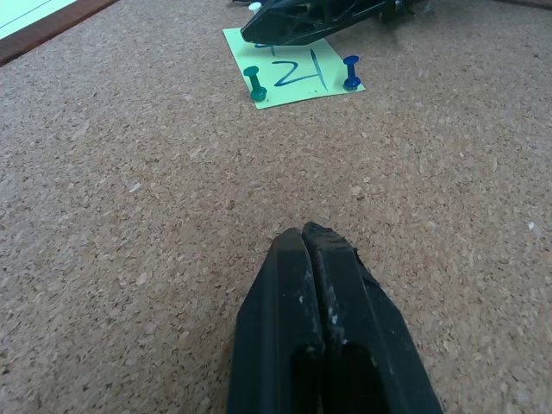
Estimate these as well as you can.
Prompt: What's the distance to the point at (15,394) from the camera position?
1. 138 millimeters
2. 82 millimeters
Response: 2

Prompt: depth from camera for the point at (396,300)
1. 96 millimeters
2. 149 millimeters
Response: 1

Prompt: Which one's further back, the point at (461,363) or the point at (221,49)?
1. the point at (221,49)
2. the point at (461,363)
Response: 1

Prompt: whether the point at (77,175) is farther from the viewer than the point at (139,111)
1. Yes
2. No
Response: 2

Prompt: How far does the camera sit from the point at (253,159)?
1. 60 millimeters
2. 41 millimeters
3. 129 millimeters
4. 88 millimeters
Response: 3

